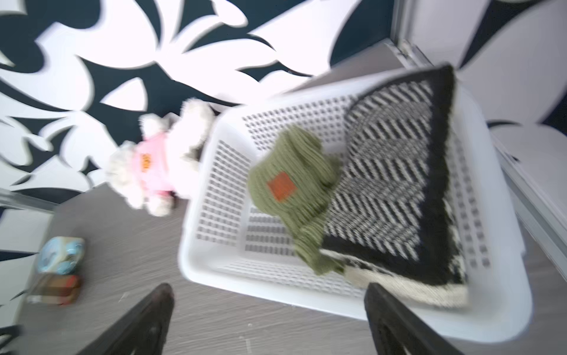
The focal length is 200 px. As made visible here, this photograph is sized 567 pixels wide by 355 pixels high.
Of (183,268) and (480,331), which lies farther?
(183,268)

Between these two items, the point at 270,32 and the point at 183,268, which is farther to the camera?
the point at 270,32

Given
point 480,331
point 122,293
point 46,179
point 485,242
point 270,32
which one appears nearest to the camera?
point 480,331

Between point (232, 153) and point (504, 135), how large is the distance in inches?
17.48

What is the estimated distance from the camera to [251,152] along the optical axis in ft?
1.417

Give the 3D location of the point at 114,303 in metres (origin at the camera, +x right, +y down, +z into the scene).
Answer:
(-0.372, 0.268, 0.453)

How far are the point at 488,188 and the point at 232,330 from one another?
0.373 meters

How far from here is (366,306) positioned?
0.094 metres

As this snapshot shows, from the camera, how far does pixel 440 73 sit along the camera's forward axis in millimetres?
218

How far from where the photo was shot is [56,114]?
0.478 meters

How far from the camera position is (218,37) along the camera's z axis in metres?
0.395

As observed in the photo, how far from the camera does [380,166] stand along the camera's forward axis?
8.77 inches

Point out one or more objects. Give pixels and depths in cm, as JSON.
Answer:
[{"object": "green knitted hat", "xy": [288, 180], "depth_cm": 29.4}, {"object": "scarf", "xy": [393, 184], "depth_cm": 20.9}]

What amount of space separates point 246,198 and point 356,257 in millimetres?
248

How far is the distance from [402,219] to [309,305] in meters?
0.119

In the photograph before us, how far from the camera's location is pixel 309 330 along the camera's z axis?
0.922 ft

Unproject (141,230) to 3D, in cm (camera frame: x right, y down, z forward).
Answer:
(-35.2, 12.5, 51.4)

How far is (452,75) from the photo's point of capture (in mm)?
213
